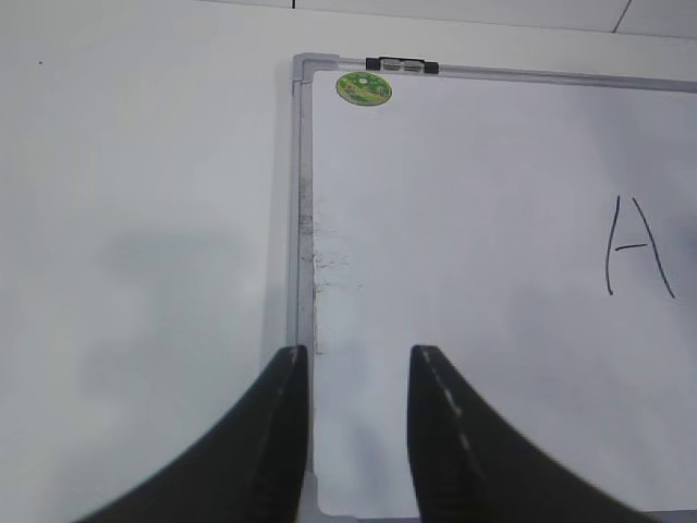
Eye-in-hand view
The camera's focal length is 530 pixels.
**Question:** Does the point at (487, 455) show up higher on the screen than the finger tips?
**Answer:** nope

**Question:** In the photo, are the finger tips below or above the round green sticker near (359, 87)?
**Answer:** below

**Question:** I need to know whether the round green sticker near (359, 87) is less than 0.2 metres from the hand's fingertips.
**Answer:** nope

